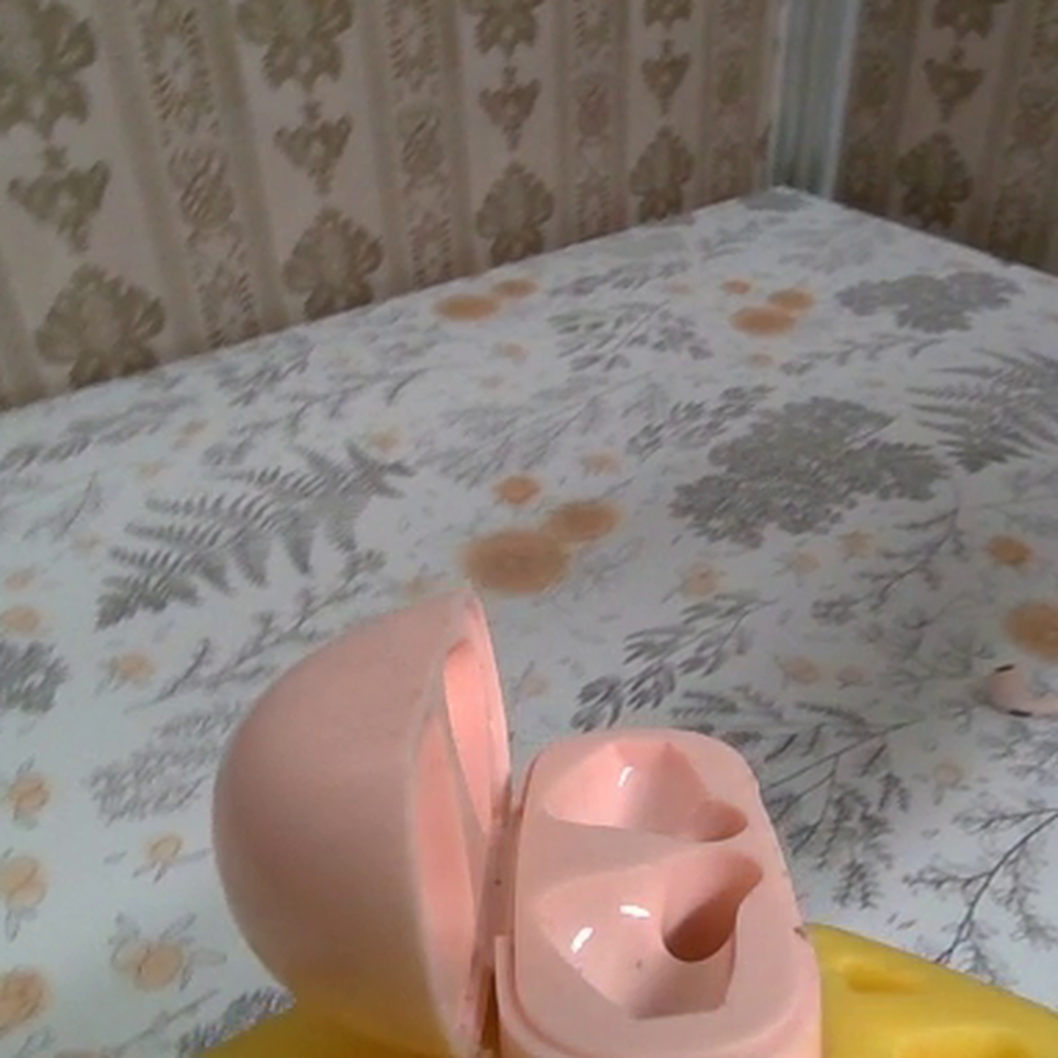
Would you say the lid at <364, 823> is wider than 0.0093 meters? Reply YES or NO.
YES
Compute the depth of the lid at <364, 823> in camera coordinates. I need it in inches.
2.5 inches from the camera.
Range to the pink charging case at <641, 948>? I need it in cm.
Somewhere near 7.5 centimeters.
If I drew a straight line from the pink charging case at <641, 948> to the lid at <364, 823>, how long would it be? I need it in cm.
I'd say 2.3 centimeters.
